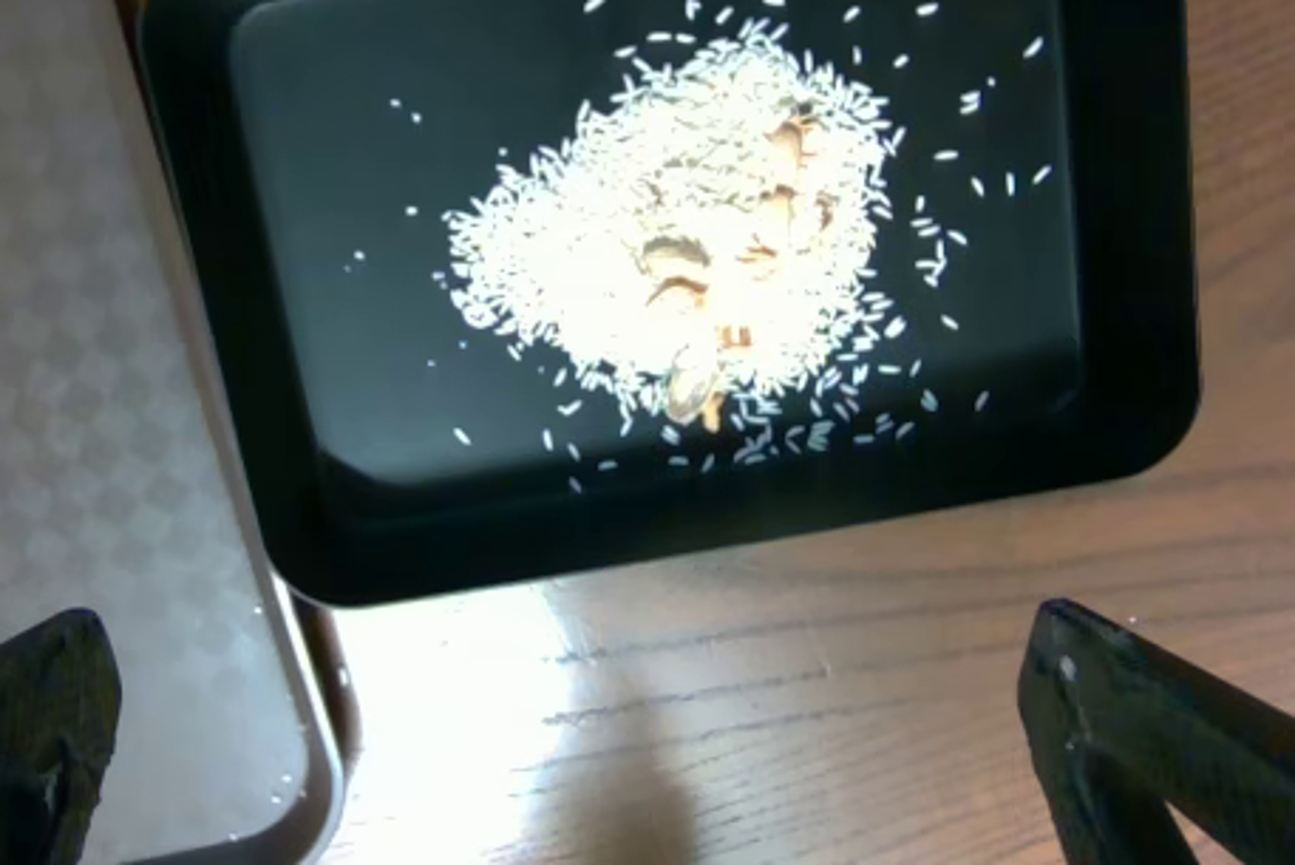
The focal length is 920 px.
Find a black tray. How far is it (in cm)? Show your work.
Pixel: (1069, 458)
Edge pixels: (199, 284), (1185, 115)
Size in the image = sqrt((1185 - 199)^2 + (284 - 115)^2) = 1000 px
Real size: about 28.1 cm
Distance = focal length * real size / size in the image = 920 * 28.1 / 1000 = 25.9 cm
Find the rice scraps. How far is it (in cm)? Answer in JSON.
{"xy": [687, 256], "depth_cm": 28.1}
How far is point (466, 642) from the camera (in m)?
0.317
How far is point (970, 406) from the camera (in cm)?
30.1
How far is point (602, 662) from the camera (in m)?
0.319
